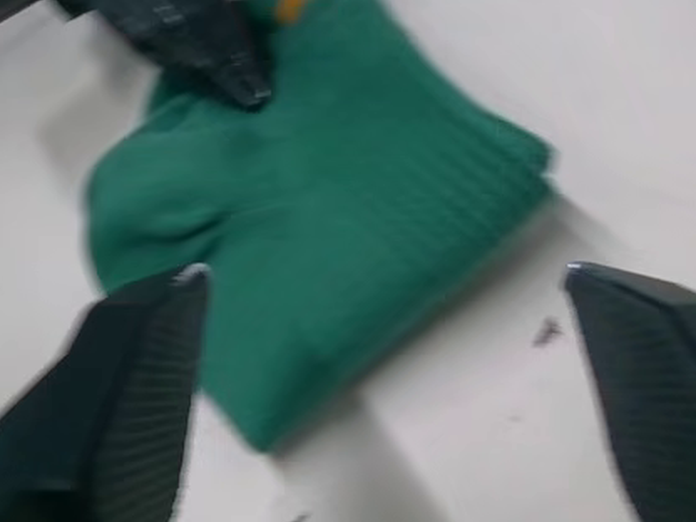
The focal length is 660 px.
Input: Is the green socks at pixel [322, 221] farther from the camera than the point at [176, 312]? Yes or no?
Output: yes
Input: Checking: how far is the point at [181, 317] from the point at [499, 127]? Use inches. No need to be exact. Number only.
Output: 4
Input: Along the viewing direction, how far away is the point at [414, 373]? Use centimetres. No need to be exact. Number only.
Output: 16
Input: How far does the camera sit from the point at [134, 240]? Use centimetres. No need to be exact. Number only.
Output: 17
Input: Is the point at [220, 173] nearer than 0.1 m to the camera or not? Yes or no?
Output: no
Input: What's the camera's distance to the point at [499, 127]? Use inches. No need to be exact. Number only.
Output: 6
